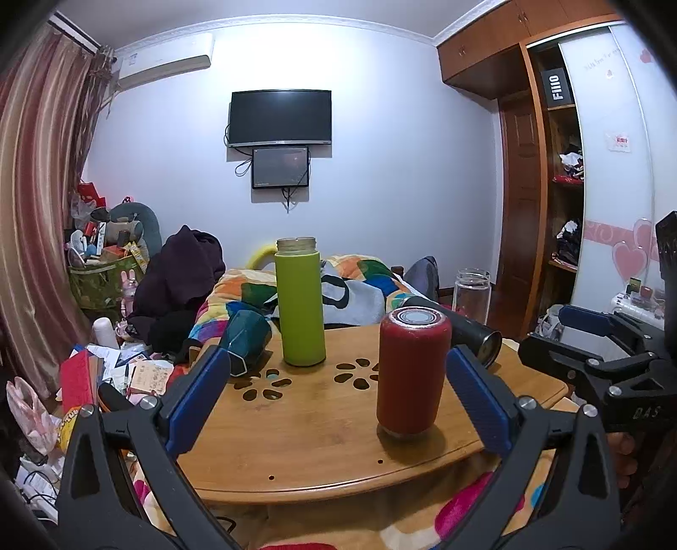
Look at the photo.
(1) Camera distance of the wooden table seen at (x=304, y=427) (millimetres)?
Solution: 243
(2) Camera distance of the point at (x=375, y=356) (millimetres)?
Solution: 392
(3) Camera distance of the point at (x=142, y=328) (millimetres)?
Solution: 763
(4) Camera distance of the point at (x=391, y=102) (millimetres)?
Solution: 1799
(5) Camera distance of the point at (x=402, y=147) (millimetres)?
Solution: 1926
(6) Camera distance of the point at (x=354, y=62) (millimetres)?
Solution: 1632
